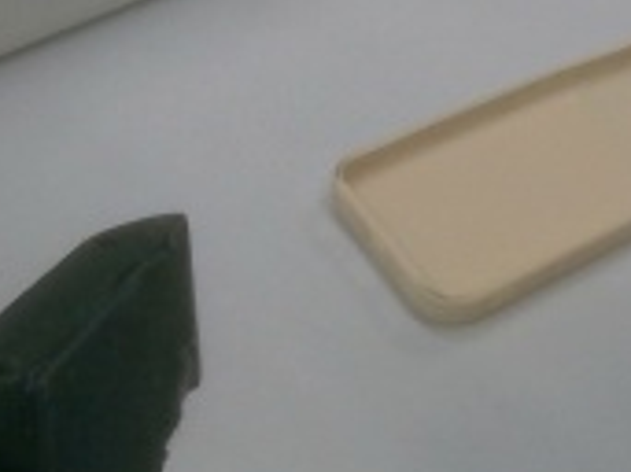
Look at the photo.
- Which is nearer to the camera, would you say: the flat beige phone case seen at column 559, row 178 or the spot at pixel column 485, row 352?
A. the spot at pixel column 485, row 352
B. the flat beige phone case seen at column 559, row 178
- A
- The spot at pixel column 208, row 385 — depth?
A. 24.4 cm
B. 41.3 cm
C. 69.9 cm
- A
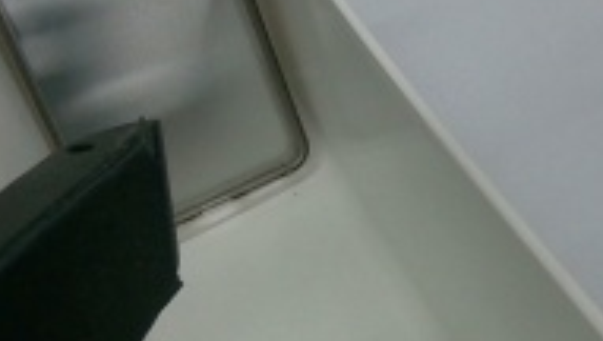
- Which is nearer to the camera, would you say: the white bin seen at column 437, row 254 or the silver-grey phone case seen at column 134, row 33?
A. the white bin
B. the silver-grey phone case
- A
- The spot at pixel column 61, row 181 — depth?
A. 8.1 cm
B. 4.0 cm
- A
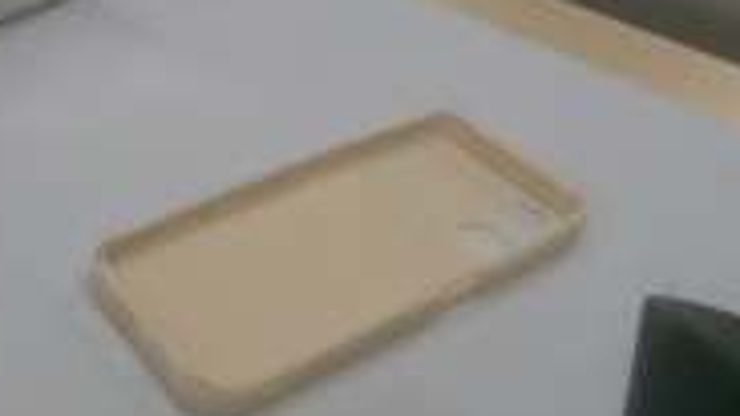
- Which is nearer to the camera, would you say: the spot at pixel column 527, row 14 or the beige case seen at column 329, row 256?
A. the spot at pixel column 527, row 14
B. the beige case seen at column 329, row 256
- B
- The spot at pixel column 483, row 300 — depth?
A. 30.3 cm
B. 16.3 cm
C. 56.6 cm
D. 8.7 cm
- A
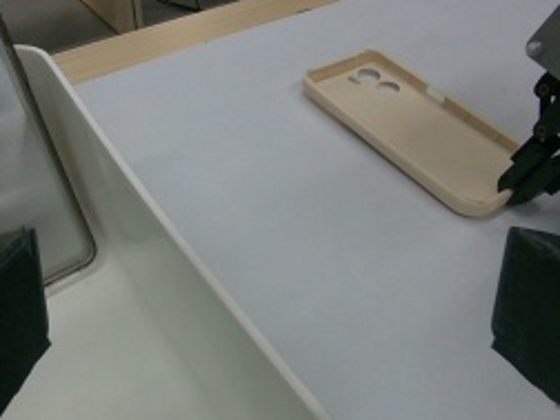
- Which is nearer to the camera, would you say: the spot at pixel column 330, row 56 or the beige case seen at column 414, row 130?
A. the beige case seen at column 414, row 130
B. the spot at pixel column 330, row 56
- A
- The spot at pixel column 527, row 132 — depth?
A. 118.5 cm
B. 20.3 cm
C. 65.8 cm
D. 36.6 cm
- D
